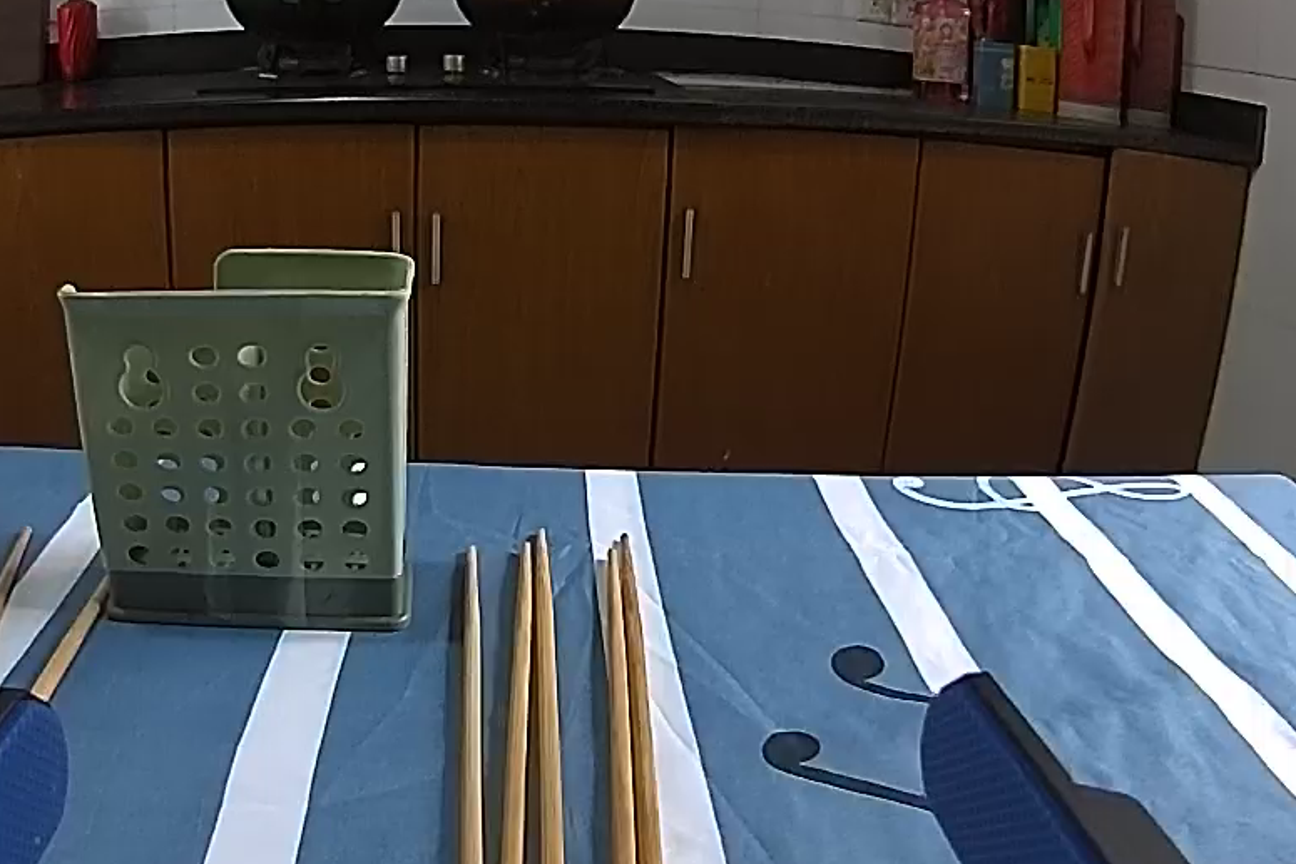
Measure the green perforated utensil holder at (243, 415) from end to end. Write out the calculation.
Real size ≈ 15.6 cm
Edges: (232, 623), (237, 252)
Apparent size = √((237 − 232)² + (623 − 252)²) = 371 px
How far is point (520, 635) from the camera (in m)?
0.408
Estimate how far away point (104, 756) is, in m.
0.330
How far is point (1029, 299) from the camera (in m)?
1.620
